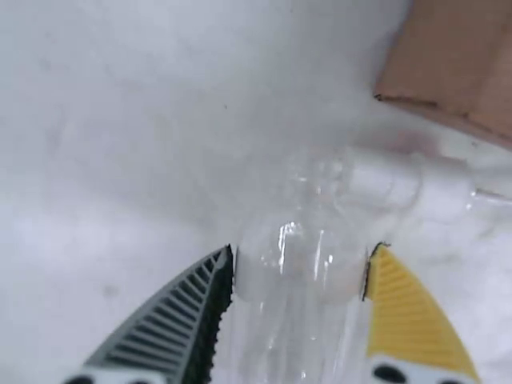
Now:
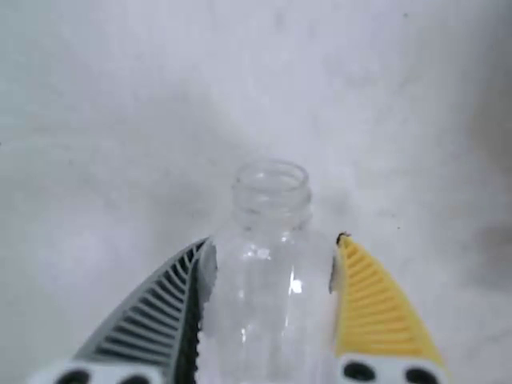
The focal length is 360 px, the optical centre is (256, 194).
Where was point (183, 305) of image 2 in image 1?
on the gripper
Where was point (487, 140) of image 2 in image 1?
[322, 20]
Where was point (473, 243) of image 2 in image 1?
[297, 140]
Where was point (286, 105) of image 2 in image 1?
out of view
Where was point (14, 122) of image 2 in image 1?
out of view
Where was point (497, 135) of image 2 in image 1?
[332, 17]
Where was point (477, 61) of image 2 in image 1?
out of view
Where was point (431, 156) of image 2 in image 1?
[261, 27]
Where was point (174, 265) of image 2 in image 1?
on the gripper
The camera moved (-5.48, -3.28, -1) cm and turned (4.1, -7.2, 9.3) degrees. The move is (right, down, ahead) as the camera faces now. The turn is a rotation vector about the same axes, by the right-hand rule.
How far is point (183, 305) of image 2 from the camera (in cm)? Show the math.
Match in image 1: it moves with the camera, so can't triangulate
Estimated depth ≈ 10.8 cm
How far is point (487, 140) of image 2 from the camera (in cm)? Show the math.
Match in image 1: (322, 20)
Lens distortion: small
Corrected for the turn = (322, 20) rotated by (-4.1, 7.2, -9.3) degrees = (340, 35)
Parallax in x = 340 - 487 = -147 px
Pixels from centre = 340 - 256 = 84 px
Depth = (focal length × move right - pixels from centre × move ahead) / parallax = (360 × (-5.48) - 84 × (-1)) / (-147) = (-1972.8 - (-84)) / (-147) = -1888.8 / (-147) = 12.8 cm
